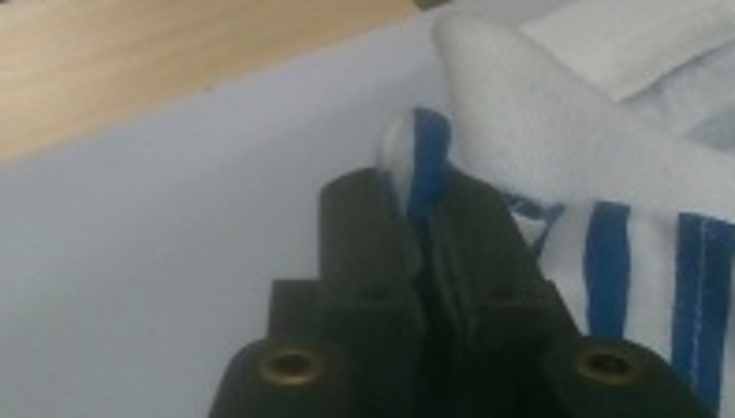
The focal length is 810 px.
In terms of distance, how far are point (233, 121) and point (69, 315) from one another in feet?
0.285

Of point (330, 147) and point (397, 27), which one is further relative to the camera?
point (397, 27)

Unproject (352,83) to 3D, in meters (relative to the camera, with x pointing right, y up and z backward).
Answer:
(-0.006, 0.044, -0.284)

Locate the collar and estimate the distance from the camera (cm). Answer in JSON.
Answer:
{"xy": [658, 95], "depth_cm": 18.7}

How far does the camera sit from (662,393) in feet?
0.224

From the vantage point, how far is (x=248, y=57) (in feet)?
1.034

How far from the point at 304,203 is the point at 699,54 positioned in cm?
11.4

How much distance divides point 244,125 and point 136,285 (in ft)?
0.233

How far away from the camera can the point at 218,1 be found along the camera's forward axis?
336 millimetres

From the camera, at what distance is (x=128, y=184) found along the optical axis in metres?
0.233

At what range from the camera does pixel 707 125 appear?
192 millimetres

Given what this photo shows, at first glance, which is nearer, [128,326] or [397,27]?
[128,326]

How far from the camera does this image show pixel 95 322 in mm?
201

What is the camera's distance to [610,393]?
0.068m

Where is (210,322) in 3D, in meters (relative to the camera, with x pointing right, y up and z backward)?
(-0.041, -0.029, -0.208)

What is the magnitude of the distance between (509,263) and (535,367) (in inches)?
0.62

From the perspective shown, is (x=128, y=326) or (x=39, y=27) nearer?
(x=128, y=326)

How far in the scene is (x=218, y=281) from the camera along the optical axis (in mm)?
217
